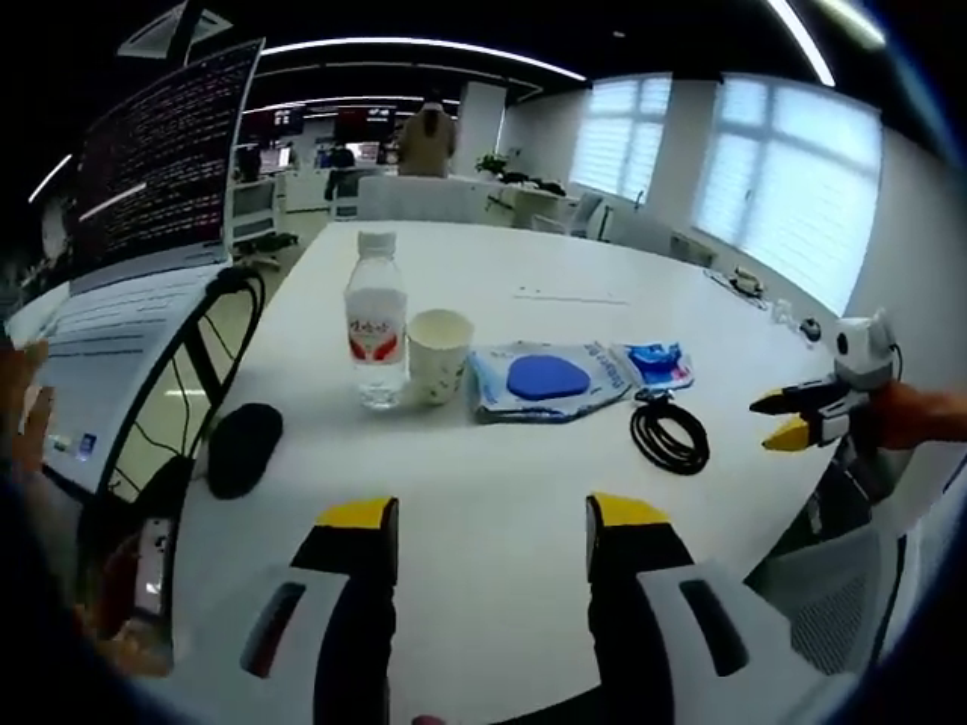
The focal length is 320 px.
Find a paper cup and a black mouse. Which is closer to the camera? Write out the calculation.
Paper cup: pixel (441, 333), depth ≈ 30.9 cm
Black mouse: pixel (244, 441), depth ≈ 20.9 cm
Compare the depths: 20.9 < 30.9
Closer to the camera: black mouse
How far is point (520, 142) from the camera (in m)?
4.89
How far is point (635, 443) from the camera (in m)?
0.32
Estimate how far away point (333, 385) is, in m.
0.32
